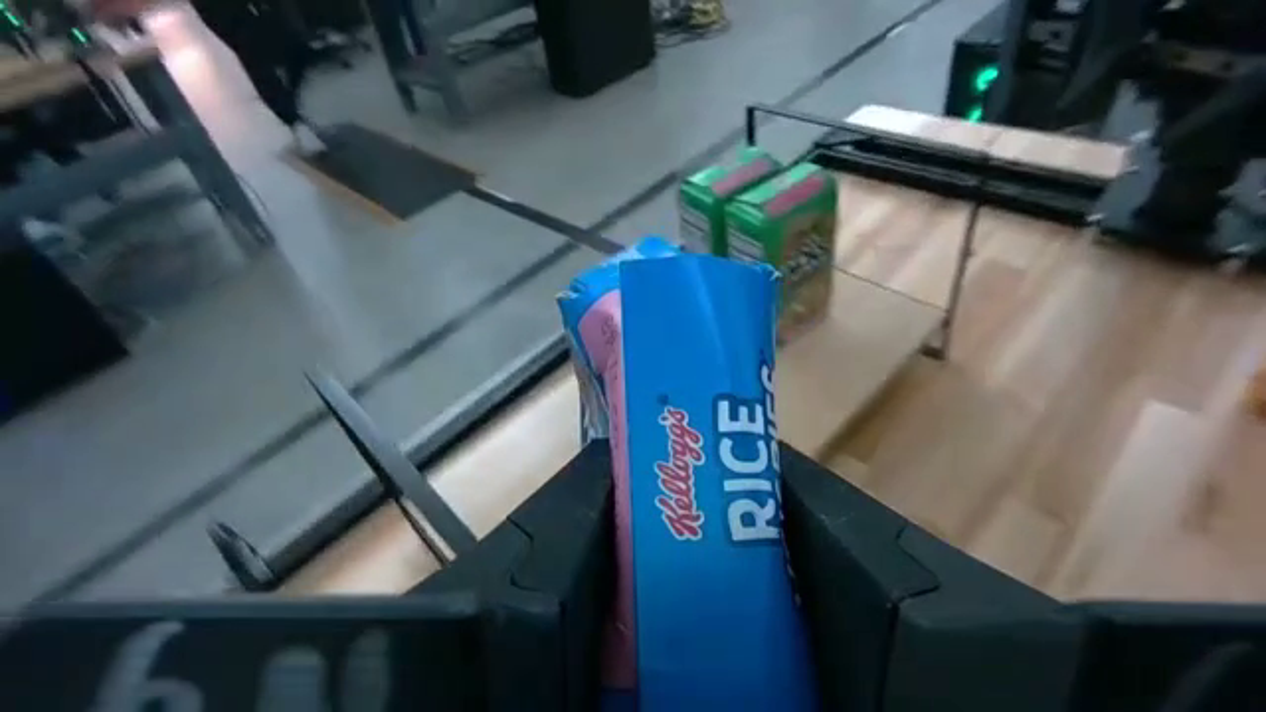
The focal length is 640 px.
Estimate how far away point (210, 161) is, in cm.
247.8
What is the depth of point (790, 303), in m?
0.48
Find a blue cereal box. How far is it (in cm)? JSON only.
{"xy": [723, 645], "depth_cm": 7.4}
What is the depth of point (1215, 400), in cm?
47.0
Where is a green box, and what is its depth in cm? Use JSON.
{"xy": [719, 180], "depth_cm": 46.9}
